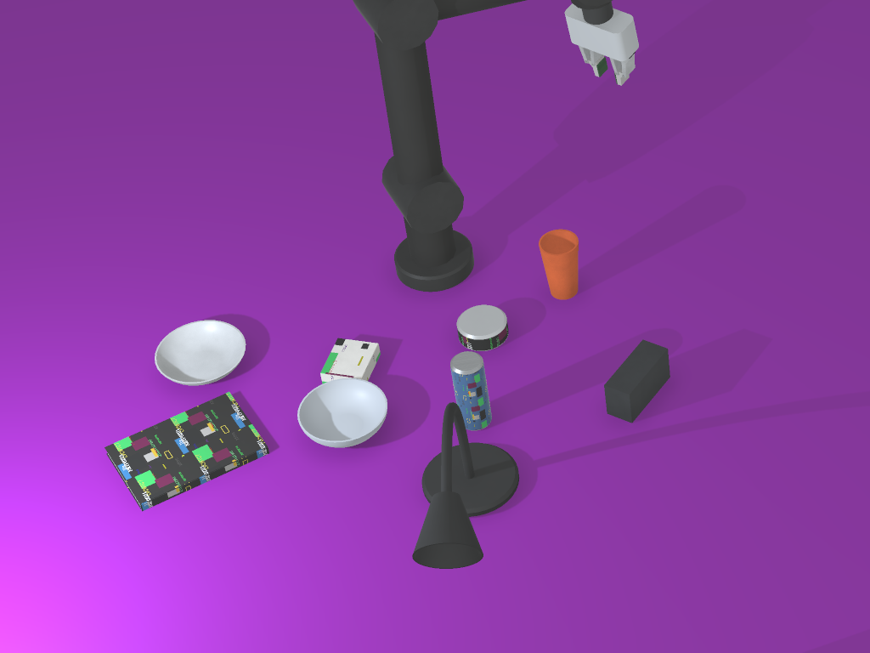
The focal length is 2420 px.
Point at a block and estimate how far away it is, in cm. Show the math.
Position in the image: (637, 381)
Edges: (609, 414), (664, 348)
Size in the image = sqrt((664 - 609)**2 + (414 - 348)**2) = 86 px
Real size ~ 14.0 cm
Depth = focal length * real size / size in the image = 2420 * 14.0 / 86 = 394.0 cm
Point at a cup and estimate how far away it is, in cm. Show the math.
Position in the image: (561, 262)
Edges: (558, 229), (558, 298)
Size in the image = 298 - 229 = 69 px
Real size ~ 11.8 cm
Depth = focal length * real size / size in the image = 2420 * 11.8 / 69 = 413.9 cm
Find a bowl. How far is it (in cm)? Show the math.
Position in the image: (200, 352)
Edges: (157, 367), (244, 338)
Size in the image = sqrt((244 - 157)**2 + (367 - 338)**2) = 92 px
Real size ~ 15.3 cm
Depth = focal length * real size / size in the image = 2420 * 15.3 / 92 = 402.5 cm
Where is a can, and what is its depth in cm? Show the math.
Position in the image: (483, 327)
Edges: (458, 331), (508, 324)
Size in the image = sqrt((508 - 458)**2 + (331 - 324)**2) = 50 px
Real size ~ 8.4 cm
Depth = focal length * real size / size in the image = 2420 * 8.4 / 50 = 406.6 cm
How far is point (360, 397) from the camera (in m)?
3.98
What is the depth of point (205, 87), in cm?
470.8
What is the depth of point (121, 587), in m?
3.76
